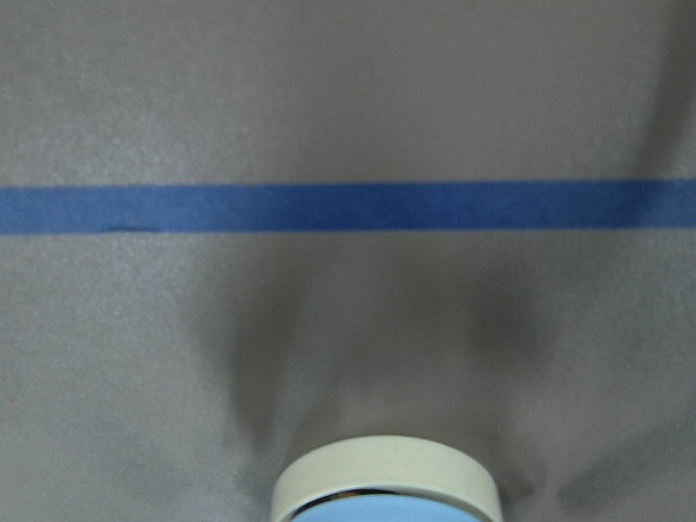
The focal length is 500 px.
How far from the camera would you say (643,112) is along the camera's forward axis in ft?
0.29

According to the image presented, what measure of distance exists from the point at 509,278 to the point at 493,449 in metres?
0.06

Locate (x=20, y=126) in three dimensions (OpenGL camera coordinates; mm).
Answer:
(-60, 25, -91)

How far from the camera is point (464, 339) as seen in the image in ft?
0.39

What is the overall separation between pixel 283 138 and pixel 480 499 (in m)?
0.11

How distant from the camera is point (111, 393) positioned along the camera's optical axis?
5.22 inches

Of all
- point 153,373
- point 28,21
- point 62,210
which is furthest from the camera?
point 153,373

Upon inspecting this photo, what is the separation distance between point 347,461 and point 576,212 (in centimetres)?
8.5

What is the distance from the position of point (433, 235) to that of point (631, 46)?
0.05m

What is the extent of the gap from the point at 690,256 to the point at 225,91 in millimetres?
98

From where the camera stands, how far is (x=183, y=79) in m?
0.09

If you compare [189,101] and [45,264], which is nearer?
[189,101]

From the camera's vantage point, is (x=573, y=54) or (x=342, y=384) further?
(x=342, y=384)

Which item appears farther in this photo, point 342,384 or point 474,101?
point 342,384

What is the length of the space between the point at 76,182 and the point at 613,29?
0.10m

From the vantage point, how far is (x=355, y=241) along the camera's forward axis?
0.10m

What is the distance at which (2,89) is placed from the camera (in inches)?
3.44

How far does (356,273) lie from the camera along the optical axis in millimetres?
109

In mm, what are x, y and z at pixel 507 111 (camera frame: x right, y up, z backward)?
(28, 26, -88)

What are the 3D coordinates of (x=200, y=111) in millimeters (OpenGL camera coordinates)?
(-26, 27, -90)

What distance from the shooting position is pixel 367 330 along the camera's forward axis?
11.8 centimetres

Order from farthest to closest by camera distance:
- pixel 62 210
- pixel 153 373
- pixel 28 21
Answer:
pixel 153 373 → pixel 62 210 → pixel 28 21

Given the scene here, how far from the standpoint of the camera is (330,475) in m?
0.13
